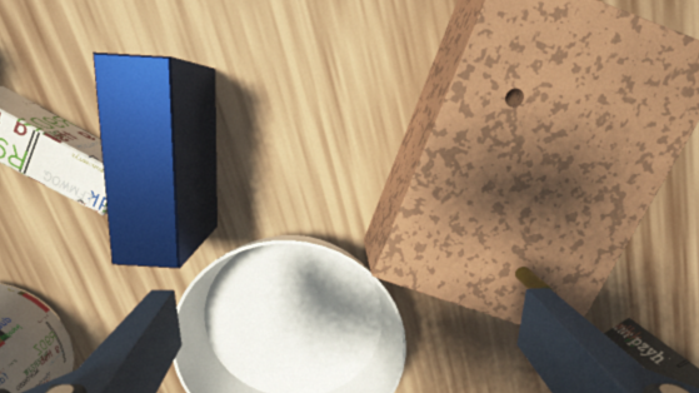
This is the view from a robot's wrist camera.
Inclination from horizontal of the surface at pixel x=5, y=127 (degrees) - 0 deg
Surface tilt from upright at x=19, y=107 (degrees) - 0 deg
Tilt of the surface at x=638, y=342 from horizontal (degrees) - 90 deg
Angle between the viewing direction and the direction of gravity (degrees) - 13 deg
